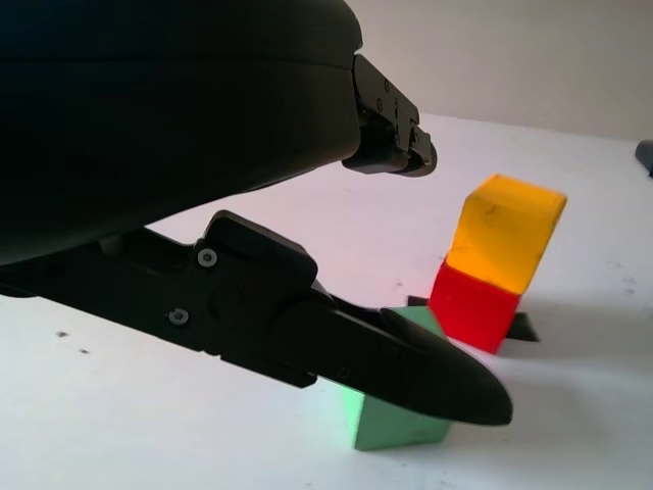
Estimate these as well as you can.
<question>Which one is farther, camera-wise: point column 123, row 333 or point column 92, row 447? Tell me briefly.</question>
<answer>point column 123, row 333</answer>
<question>Camera-to-point column 68, row 362 range? I need it in mm. Tell me briefly.</question>
<answer>Close to 225 mm.</answer>
<question>Please report the distance between the lens and point column 626, row 328. I need it in mm. Tell me briefly.</question>
<answer>Depth: 276 mm.</answer>
